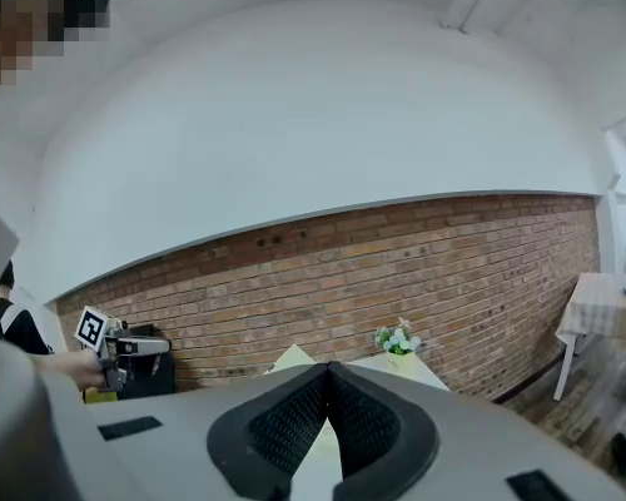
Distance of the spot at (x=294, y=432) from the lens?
6.3 centimeters
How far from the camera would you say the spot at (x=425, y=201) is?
82.8 centimeters
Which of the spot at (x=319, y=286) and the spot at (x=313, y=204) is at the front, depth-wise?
the spot at (x=313, y=204)
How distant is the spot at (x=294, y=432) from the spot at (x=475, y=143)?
118.3 centimeters
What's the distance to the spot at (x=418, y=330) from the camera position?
79.2 centimeters
